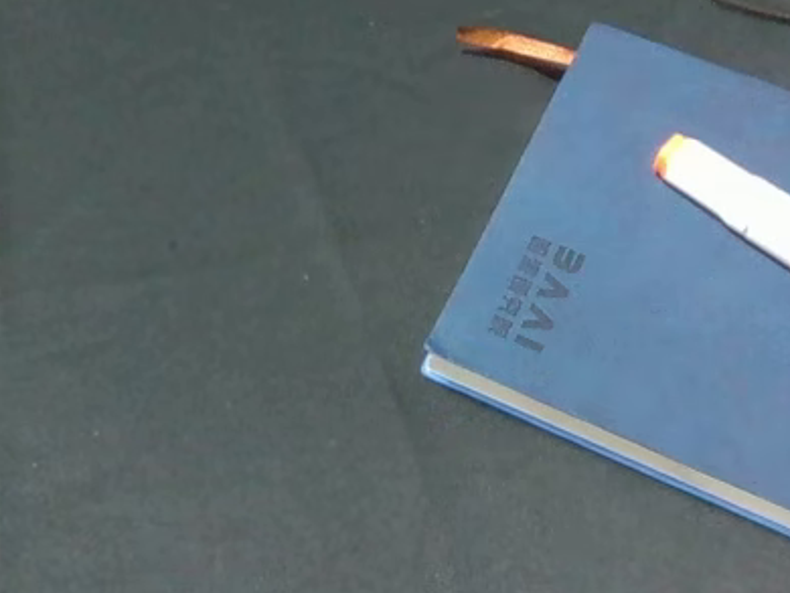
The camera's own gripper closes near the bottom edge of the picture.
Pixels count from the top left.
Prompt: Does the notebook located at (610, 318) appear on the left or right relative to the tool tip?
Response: right

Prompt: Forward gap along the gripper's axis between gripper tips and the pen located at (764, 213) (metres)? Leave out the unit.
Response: 0.263

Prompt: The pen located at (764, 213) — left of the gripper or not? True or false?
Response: False.

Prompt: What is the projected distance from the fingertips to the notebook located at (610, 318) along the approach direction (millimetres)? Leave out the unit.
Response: 243

